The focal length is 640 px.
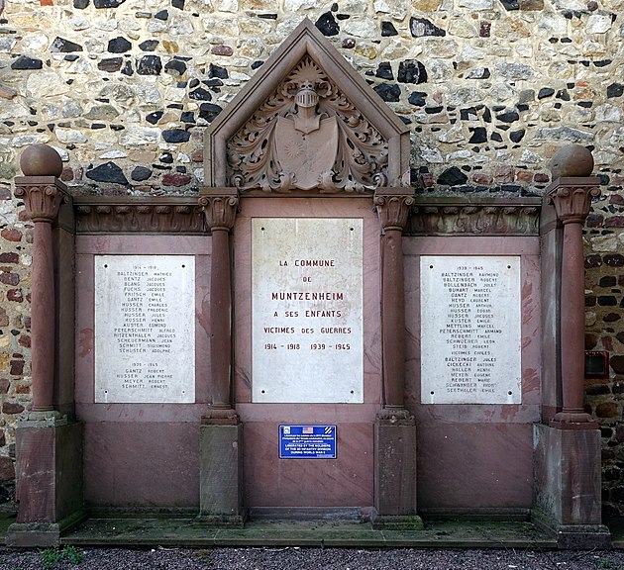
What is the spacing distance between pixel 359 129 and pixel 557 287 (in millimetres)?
2345

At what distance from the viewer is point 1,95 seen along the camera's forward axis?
6.56m

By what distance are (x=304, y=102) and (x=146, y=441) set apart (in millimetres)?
3515

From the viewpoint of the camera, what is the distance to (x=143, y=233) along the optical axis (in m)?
6.13

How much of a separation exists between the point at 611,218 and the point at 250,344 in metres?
3.98

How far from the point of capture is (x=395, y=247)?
5.88 meters

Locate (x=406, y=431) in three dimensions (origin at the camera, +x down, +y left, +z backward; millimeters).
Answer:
(1313, -844, -5696)

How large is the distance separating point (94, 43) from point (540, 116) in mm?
4700

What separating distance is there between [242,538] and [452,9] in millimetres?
5577

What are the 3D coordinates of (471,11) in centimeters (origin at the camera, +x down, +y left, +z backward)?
(-287, -168, -666)

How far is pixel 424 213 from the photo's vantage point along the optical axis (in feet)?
20.2

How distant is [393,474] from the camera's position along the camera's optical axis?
566cm

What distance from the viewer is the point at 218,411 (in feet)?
18.9

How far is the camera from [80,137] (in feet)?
21.5

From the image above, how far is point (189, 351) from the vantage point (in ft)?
19.9

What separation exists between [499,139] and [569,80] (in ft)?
3.16

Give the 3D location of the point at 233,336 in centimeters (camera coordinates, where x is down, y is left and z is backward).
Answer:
(49, 74, -595)

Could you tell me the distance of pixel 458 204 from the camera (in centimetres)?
607
